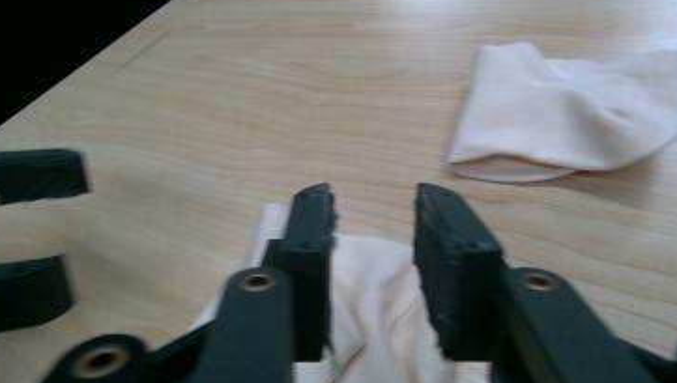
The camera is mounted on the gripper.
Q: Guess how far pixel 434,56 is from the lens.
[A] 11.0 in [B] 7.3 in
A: A
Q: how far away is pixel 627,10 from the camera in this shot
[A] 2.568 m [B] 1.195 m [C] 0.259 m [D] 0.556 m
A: C
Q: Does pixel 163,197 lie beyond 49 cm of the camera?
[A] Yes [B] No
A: B
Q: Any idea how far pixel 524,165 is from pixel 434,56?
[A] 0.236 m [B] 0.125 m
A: B
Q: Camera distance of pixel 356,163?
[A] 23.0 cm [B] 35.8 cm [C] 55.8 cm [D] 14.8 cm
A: A
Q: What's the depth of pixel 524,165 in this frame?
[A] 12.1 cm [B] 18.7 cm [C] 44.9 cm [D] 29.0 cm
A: B
